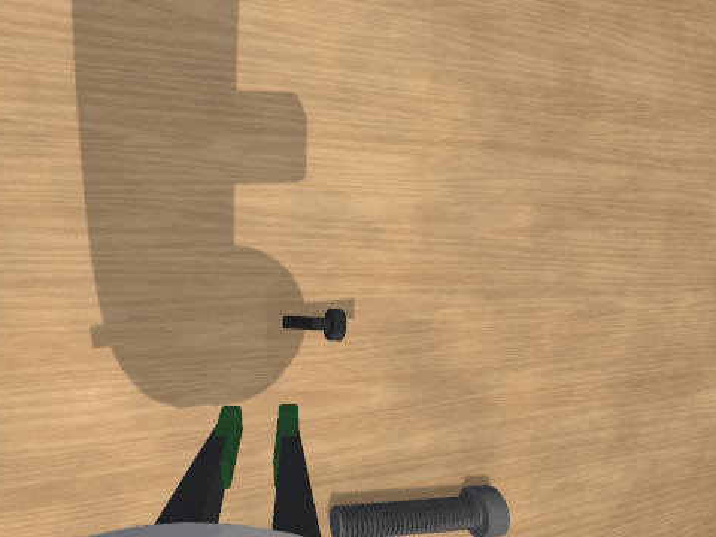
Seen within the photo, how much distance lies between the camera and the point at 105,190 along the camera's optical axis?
18.5 cm

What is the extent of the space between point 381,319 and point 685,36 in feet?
1.075

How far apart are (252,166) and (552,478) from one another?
33.2 cm

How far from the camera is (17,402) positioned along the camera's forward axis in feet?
0.587

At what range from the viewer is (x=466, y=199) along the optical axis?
0.885ft

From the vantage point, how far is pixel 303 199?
0.226 meters

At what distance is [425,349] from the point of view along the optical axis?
271 mm

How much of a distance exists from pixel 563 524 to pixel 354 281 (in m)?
0.282

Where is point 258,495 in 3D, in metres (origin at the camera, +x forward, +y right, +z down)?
(0.235, -0.062, 0.141)

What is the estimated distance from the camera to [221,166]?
0.676ft

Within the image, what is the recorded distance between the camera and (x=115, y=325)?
0.193 metres

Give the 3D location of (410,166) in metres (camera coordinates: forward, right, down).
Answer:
(0.251, 0.032, -0.065)

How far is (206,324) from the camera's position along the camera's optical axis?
0.212 m

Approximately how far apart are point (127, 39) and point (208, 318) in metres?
0.149

